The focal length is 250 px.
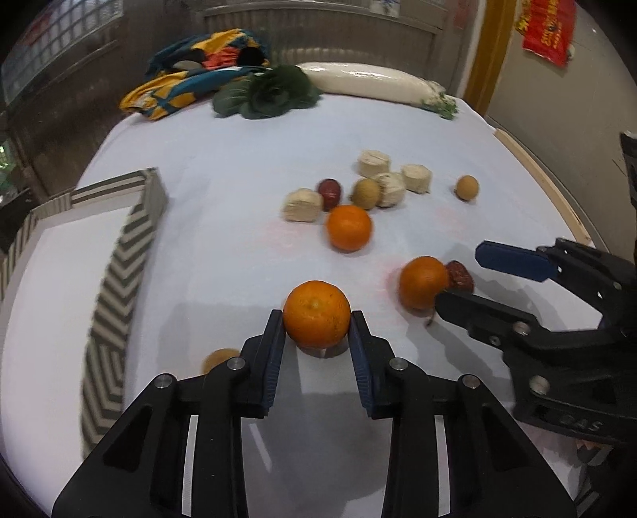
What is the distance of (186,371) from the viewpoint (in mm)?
114

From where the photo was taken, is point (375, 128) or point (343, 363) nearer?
point (343, 363)

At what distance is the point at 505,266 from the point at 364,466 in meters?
0.141

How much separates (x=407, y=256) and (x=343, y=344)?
0.268 feet

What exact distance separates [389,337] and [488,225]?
0.543ft

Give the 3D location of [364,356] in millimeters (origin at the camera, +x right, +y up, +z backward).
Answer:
(19, -36, -87)

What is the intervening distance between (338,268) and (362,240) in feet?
0.080

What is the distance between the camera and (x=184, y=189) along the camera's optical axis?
0.203 m

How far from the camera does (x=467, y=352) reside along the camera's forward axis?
12.9 centimetres

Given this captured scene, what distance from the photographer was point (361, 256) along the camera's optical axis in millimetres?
168

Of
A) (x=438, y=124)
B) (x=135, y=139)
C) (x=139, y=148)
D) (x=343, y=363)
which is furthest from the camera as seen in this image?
(x=438, y=124)

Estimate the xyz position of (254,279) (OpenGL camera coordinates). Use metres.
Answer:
(-0.038, -0.012, -0.152)

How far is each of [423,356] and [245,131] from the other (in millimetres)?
303

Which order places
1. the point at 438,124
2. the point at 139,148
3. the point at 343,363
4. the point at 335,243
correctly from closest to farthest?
the point at 343,363, the point at 335,243, the point at 139,148, the point at 438,124

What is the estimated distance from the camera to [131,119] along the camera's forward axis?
0.350m

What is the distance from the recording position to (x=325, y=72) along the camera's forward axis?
0.339 metres

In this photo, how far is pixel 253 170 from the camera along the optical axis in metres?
0.220

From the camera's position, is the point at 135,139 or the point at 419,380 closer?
the point at 419,380

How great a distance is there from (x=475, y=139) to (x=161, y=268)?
499mm

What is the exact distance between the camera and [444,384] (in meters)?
0.070

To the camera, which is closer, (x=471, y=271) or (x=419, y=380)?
(x=419, y=380)

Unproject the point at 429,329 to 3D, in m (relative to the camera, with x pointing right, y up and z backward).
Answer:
(0.071, -0.043, -0.138)

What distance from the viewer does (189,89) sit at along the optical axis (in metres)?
0.316
